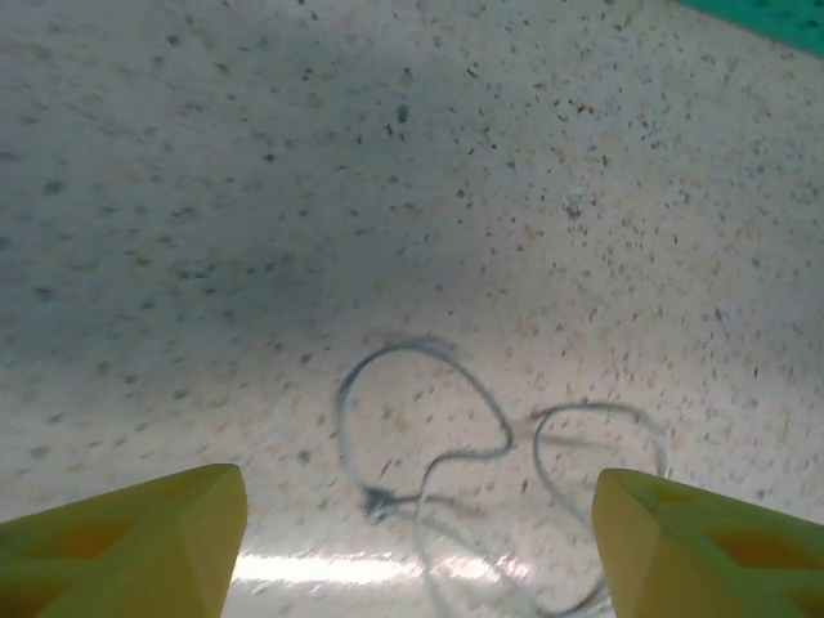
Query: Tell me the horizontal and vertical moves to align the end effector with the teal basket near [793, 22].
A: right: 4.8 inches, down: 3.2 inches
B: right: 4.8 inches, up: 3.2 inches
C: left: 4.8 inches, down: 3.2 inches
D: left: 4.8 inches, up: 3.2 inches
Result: B
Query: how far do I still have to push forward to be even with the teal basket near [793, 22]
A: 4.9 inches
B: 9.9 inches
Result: A
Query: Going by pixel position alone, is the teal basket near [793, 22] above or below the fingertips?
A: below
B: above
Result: B
